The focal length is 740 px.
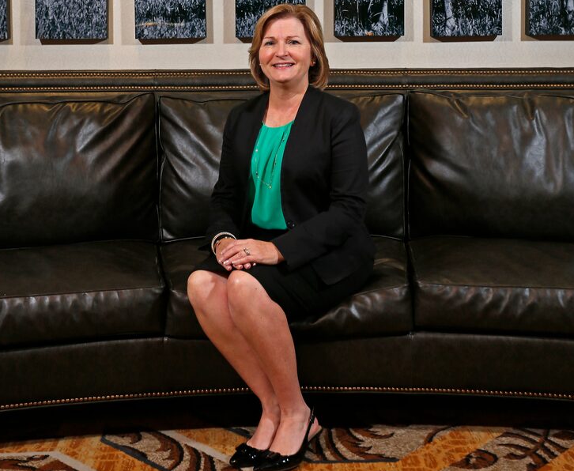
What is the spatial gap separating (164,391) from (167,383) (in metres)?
0.03

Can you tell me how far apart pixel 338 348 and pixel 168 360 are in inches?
18.6

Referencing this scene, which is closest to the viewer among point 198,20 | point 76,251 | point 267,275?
point 267,275

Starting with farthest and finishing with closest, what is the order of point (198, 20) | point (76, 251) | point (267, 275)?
1. point (198, 20)
2. point (76, 251)
3. point (267, 275)

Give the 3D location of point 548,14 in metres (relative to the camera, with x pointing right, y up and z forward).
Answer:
(1.06, 0.90, 3.01)

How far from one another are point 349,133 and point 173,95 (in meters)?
0.83

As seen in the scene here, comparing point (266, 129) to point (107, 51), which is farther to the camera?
point (107, 51)

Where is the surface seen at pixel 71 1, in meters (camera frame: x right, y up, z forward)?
(-0.88, 0.95, 2.97)

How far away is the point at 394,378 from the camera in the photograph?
208 cm

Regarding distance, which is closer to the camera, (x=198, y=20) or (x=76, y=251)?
(x=76, y=251)

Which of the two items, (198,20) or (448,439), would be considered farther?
(198,20)

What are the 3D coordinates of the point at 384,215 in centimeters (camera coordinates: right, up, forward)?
(34, 7, 257)

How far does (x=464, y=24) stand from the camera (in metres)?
3.02

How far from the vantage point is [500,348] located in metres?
2.05

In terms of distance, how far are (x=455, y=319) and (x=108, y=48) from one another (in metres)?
1.86

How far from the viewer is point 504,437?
209 centimetres

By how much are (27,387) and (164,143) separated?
99 centimetres

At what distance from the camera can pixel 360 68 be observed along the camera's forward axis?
3055mm

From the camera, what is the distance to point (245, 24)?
119 inches

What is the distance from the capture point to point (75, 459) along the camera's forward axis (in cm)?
196

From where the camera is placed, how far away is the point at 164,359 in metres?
2.05

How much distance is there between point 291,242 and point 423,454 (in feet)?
2.18

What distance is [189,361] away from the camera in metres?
2.05
